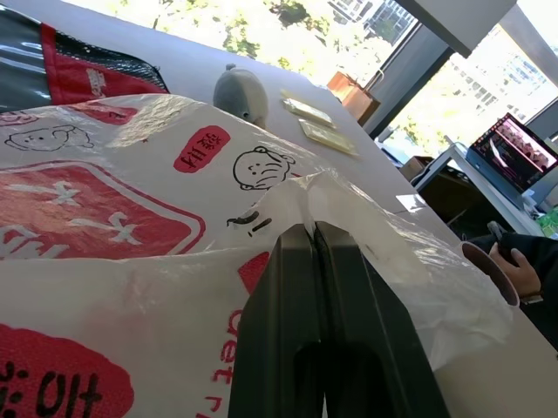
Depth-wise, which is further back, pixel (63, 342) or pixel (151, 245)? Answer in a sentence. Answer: Given pixel (63, 342) and pixel (151, 245), the farther one from the lens is pixel (151, 245).
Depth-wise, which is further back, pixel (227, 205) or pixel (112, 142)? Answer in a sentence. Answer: Given pixel (227, 205) and pixel (112, 142), the farther one from the lens is pixel (112, 142).
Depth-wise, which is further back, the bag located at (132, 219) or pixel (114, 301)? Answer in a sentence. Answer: Given the bag located at (132, 219) and pixel (114, 301), the farther one from the lens is the bag located at (132, 219).
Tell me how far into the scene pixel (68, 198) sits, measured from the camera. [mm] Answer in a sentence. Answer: Relative to the camera, pixel (68, 198) sits at a depth of 134 millimetres.
